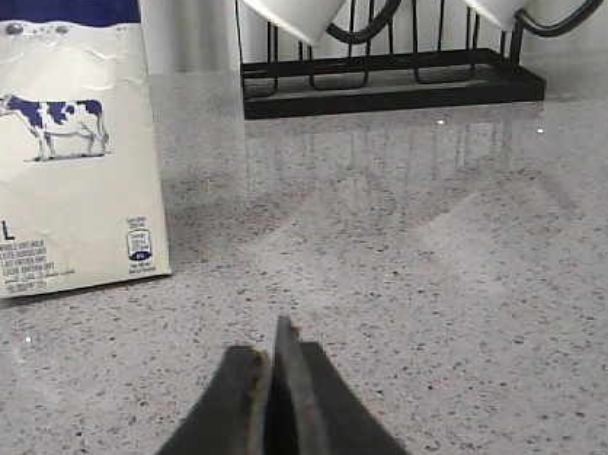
Which of the two, the spot at pixel (397, 336) or the spot at pixel (288, 147), is further from the camera?
spot at pixel (288, 147)

Depth ordering question: the spot at pixel (176, 394) in front of the spot at pixel (576, 189) relative to the camera? True or false?
true

What distance separates the spot at pixel (18, 153) from the camera, in metres?
0.272

what depth is the spot at pixel (328, 230) at
Answer in metres.
0.361

Please report the distance between the lens and the spot at pixel (147, 269). Answer in metres.
0.313

